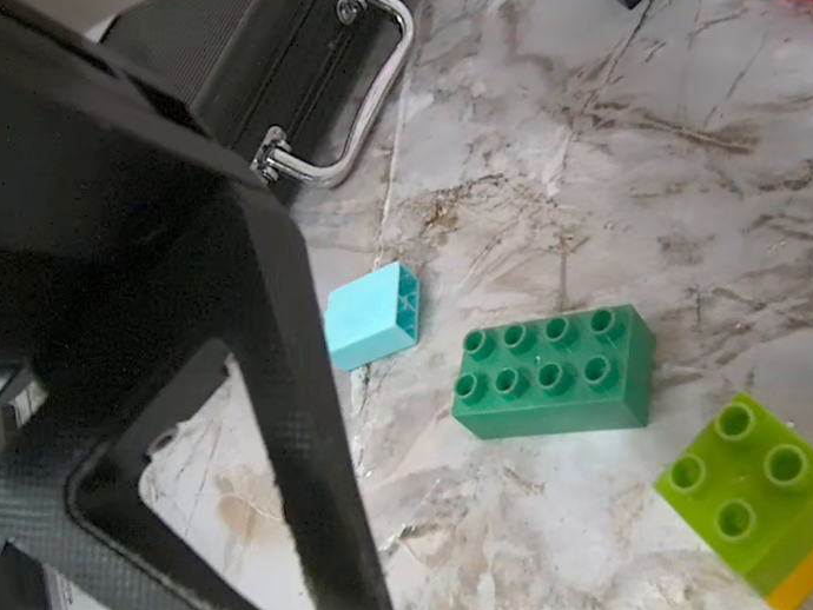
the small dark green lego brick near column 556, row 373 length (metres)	0.064
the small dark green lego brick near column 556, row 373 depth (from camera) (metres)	0.251
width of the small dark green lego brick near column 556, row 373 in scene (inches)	1.4
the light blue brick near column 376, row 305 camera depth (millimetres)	323
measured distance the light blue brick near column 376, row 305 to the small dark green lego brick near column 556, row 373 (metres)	0.102
